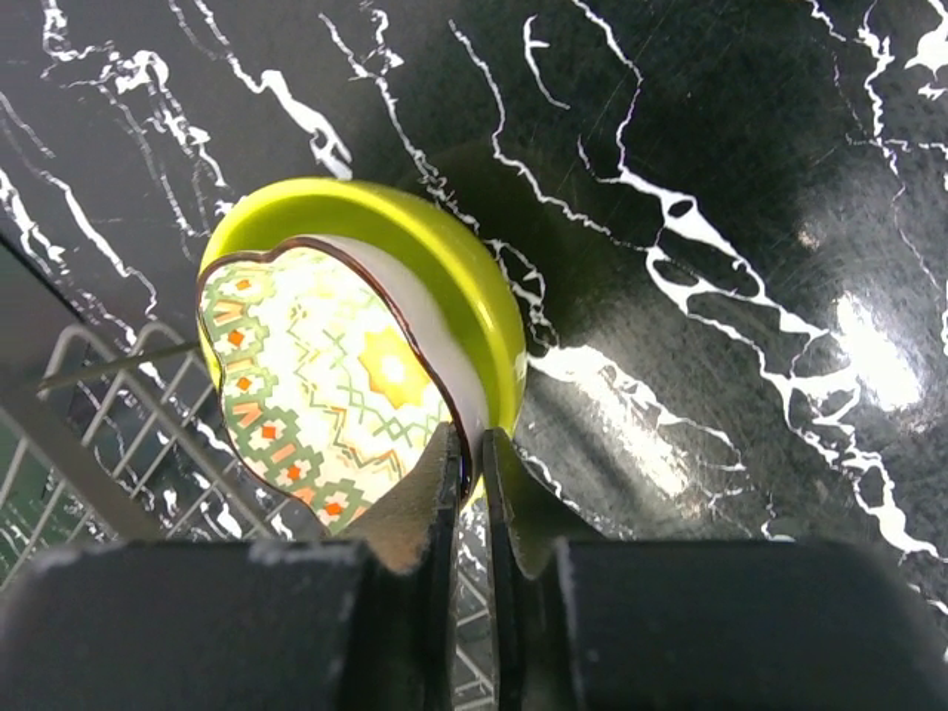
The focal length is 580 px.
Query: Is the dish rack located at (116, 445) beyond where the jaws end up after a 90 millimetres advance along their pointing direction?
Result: yes
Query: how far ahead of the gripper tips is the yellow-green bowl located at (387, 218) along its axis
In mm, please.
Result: approximately 45 millimetres
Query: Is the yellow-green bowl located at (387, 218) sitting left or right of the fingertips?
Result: left
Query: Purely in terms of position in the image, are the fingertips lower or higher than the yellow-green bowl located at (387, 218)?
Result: lower
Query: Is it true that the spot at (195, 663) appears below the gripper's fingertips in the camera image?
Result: yes
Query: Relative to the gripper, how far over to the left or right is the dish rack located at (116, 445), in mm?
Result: 224 millimetres to the left
